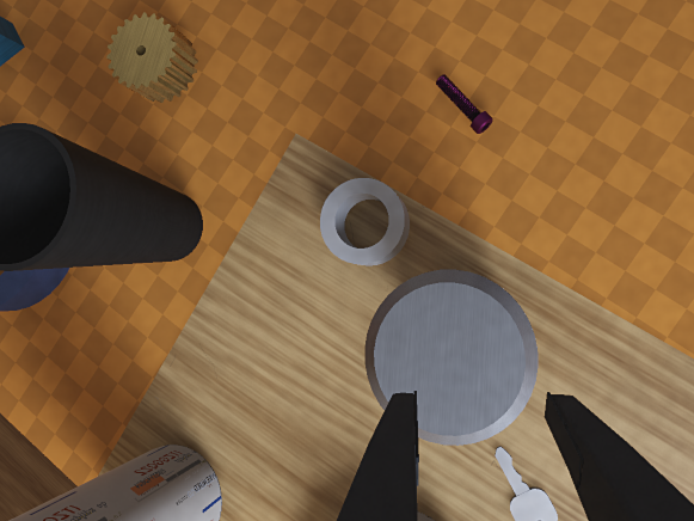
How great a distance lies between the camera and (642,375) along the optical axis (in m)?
0.23

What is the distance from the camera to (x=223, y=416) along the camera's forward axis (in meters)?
0.30

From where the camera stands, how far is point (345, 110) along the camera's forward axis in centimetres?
29.2

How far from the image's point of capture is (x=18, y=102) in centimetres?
36.6

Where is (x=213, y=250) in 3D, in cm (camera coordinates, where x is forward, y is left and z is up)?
(31.3, 8.6, 0.7)

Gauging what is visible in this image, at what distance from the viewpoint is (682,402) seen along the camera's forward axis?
0.747 ft

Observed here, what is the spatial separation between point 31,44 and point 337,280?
0.959ft

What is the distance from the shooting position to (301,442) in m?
0.29

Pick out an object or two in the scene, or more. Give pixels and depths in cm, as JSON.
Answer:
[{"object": "key", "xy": [527, 500], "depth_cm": 24.6}, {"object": "can", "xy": [453, 355], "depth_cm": 13.5}, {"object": "bolt", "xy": [465, 105], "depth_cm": 26.1}, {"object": "cup", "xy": [32, 202], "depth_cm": 26.1}, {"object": "gear", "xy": [152, 57], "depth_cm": 30.8}]

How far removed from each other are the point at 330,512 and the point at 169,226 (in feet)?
0.63

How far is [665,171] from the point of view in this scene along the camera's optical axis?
0.24m

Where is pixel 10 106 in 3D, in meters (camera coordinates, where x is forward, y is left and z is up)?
(0.367, 0.244, 0.113)

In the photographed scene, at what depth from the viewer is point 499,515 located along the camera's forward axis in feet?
0.83

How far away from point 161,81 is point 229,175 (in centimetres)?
7.1

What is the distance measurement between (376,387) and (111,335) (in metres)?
0.25
